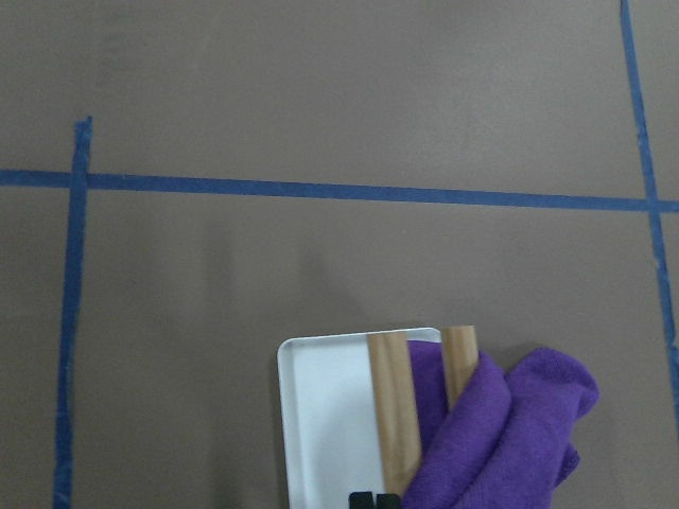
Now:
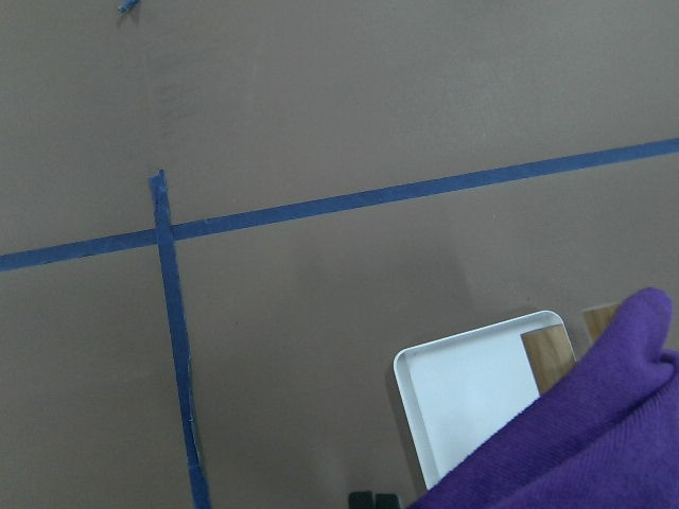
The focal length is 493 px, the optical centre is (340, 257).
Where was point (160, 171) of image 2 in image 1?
[88, 117]
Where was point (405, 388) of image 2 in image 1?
[285, 375]
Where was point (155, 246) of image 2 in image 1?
[67, 190]
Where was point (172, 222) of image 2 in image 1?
[89, 170]
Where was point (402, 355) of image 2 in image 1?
[289, 344]
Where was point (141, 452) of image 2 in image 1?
[9, 390]
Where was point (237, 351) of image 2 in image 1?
[128, 309]
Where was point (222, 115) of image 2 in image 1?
[163, 77]
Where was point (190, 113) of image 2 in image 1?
[132, 68]
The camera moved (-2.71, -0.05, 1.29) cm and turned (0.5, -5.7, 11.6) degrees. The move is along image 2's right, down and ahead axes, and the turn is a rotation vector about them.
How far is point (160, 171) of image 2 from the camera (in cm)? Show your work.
In image 1: (88, 117)
Lens distortion: small
Without the rotation = (88, 117) rotated by (-0.5, 5.7, -11.6) degrees = (126, 174)
Parallax in x = 126 − 160 = -34 px
Pixels from centre = 126 − 340 = -214 px
Depth = (focal length × move right − pixels from centre × move ahead) / parallax = (493 × (-2.71) − (-214) × 1.29) / (-34) = (-1336.03 − (-276.06)) / (-34) = -1059.97 / (-34) = 31.2 cm
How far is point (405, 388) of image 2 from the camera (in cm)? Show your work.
In image 1: (285, 375)
Lens distortion: small
Without the rotation = (285, 375) rotated by (-0.5, 5.7, -11.6) degrees = (359, 383)
Parallax in x = 359 − 405 = -46 px
Pixels from centre = 359 − 340 = 19 px
Depth = (focal length × move right − pixels from centre × move ahead) / parallax = (493 × (-2.71) − 19 × 1.29) / (-46) = (-1336.03 − 24.51) / (-46) = -1360.54 / (-46) = 29.6 cm
